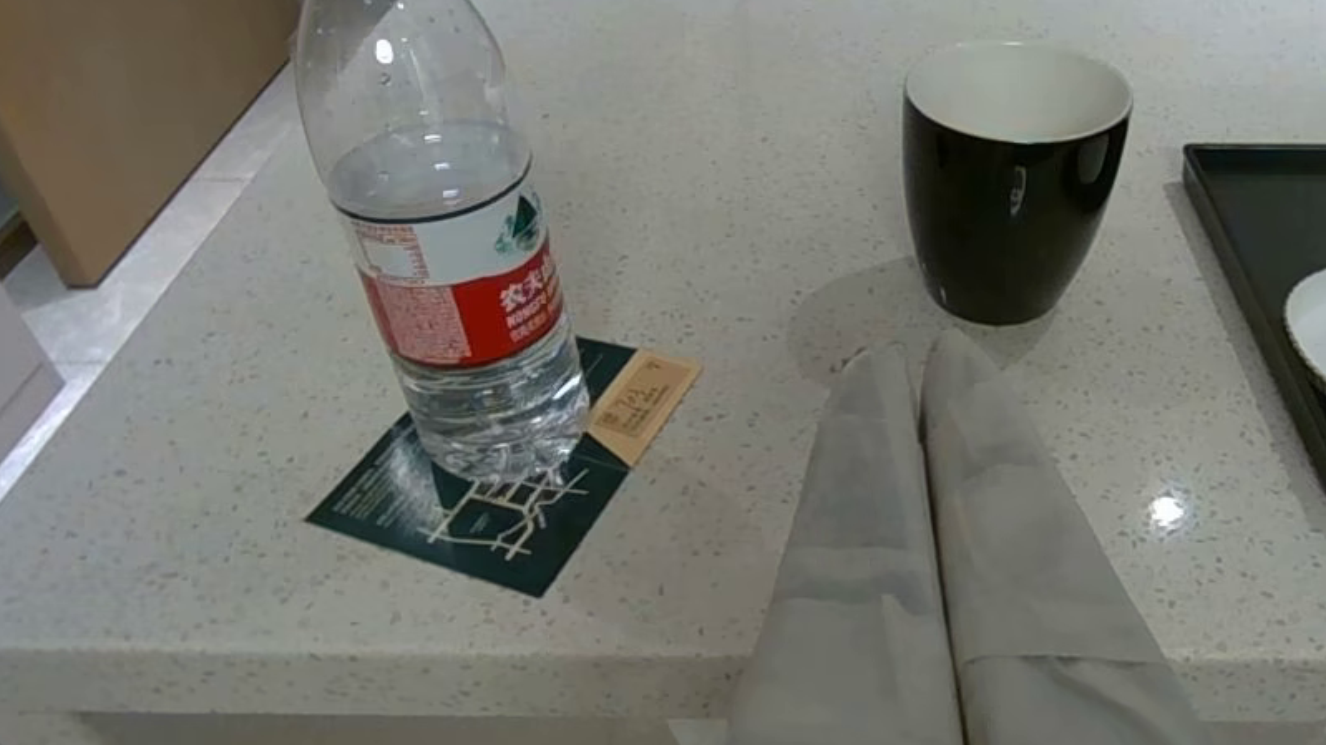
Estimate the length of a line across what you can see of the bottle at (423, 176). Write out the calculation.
True size: about 6.1 cm
Edge pixels: (331, 203), (528, 146)
Apparent size = sqrt((528 - 331)^2 + (203 - 146)^2) = 205 px
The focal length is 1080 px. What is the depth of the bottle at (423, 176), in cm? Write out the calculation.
Depth = focal length * true size / apparent size = 1080 * 6.1 / 205 = 32.1 cm
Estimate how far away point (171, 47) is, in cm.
230.1
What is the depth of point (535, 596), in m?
0.370
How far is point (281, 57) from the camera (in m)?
2.780
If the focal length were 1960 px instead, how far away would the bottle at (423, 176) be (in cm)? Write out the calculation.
Depth = focal length * true size / apparent size = 1960 * 6.1 / 205 = 58.3 cm
